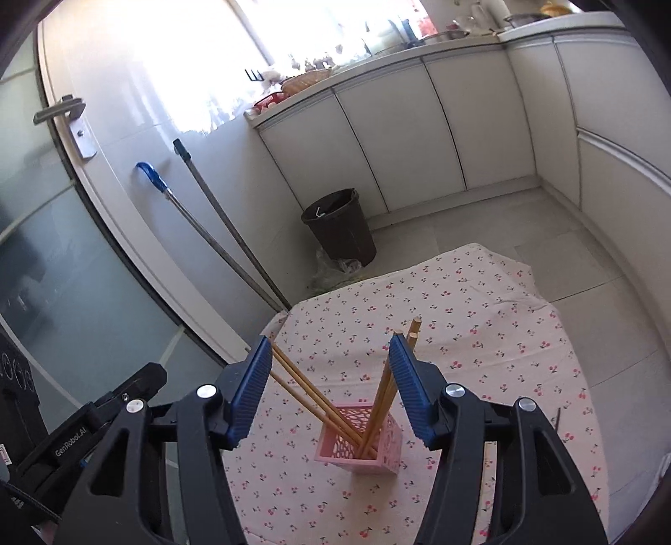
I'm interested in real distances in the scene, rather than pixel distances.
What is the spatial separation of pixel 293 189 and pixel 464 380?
3.695 ft

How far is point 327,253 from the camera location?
111.5 cm

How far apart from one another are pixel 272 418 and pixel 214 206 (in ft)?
1.751

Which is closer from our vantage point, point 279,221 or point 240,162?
point 240,162

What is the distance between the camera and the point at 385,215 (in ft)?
3.999

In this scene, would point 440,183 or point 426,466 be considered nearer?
point 426,466

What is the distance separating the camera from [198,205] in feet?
2.197

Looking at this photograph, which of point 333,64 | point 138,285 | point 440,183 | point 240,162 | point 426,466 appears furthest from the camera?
point 333,64

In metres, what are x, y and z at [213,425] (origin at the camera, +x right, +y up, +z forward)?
(-0.037, -0.047, 0.065)

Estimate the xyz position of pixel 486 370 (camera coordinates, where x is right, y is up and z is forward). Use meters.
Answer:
(0.226, -0.136, 0.309)

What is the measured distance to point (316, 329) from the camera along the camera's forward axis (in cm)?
54.8

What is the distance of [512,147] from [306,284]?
1145 mm

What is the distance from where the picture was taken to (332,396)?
403 mm

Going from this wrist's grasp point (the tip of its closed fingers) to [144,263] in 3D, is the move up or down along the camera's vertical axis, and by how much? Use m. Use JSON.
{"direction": "up", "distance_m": 0.061}

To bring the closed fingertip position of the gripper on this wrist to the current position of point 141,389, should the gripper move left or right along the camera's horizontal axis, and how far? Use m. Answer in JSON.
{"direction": "left", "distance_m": 0.121}

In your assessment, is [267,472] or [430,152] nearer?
[267,472]

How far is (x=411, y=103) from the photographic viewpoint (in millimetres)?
845

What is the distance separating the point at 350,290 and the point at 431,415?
20.41 inches

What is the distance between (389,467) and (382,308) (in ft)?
1.031

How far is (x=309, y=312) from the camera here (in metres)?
0.610

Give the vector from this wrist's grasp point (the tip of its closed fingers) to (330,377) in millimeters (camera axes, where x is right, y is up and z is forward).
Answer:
(-2, -143, 308)

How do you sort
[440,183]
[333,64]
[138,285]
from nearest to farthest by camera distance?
[138,285]
[440,183]
[333,64]

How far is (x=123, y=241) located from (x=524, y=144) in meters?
1.434

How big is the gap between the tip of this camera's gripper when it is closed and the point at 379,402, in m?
0.136

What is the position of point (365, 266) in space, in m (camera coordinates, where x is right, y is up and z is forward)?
(0.149, 0.047, 1.102)

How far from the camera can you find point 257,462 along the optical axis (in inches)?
13.65

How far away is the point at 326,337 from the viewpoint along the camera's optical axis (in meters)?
0.513
